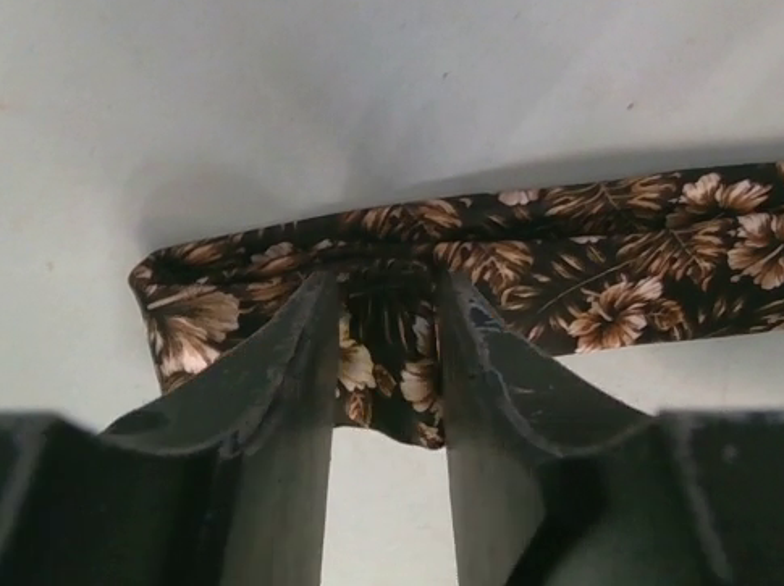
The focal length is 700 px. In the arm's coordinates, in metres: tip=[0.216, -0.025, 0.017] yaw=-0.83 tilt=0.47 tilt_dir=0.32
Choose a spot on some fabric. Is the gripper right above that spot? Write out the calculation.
Fabric: at (694, 254)
Spot straight below the gripper: (381, 285)
Offset right in the picture ≈ 0.077 m
Offset up in the picture ≈ -0.002 m
Picture right, in the arm's axes = (cos(yaw), sin(yaw)) = (cos(-0.83), sin(-0.83)) = (0.675, -0.738)
Picture up, in the arm's axes = (-sin(yaw), cos(yaw)) = (0.738, 0.675)
Move = offset right × picture right + offset up × picture up = 0.077 × (0.675, -0.738) + (-0.002) × (0.738, 0.675) = (0.050, -0.058) m
Goal = tip + move = (0.216, -0.025) + (0.050, -0.058) = (0.266, -0.083) m
Length of the move = √(0.050² + (-0.058)²) = 0.077 m
Lined up (within 0.02 m)? 0.077 ≥ 0.02, so no
